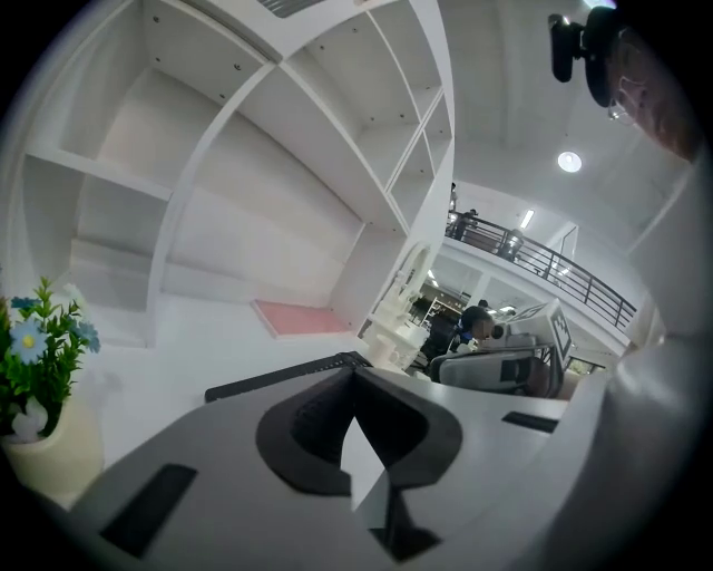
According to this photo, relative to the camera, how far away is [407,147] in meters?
0.43

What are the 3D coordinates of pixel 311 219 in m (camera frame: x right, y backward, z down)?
(-0.162, -0.597, -0.247)

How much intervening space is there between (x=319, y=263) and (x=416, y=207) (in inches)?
19.58

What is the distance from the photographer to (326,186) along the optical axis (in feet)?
1.90

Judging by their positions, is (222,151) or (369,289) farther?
(369,289)

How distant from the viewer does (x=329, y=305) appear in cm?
85.4

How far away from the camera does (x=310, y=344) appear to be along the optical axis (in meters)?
0.50

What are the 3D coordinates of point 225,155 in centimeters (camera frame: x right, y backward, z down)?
(-33.0, -30.3, -33.1)

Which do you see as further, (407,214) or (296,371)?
(407,214)

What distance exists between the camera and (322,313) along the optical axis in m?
0.76

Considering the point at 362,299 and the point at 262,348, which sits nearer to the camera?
the point at 262,348

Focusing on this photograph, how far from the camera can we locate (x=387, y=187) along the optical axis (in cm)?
45.8

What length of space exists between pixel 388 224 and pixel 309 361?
594mm

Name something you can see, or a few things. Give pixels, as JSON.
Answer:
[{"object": "keyboard", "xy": [277, 378]}]

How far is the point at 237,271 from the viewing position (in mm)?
462

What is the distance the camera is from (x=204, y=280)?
0.39m

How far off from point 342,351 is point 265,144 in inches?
27.06

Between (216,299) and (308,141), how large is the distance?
50.8 cm
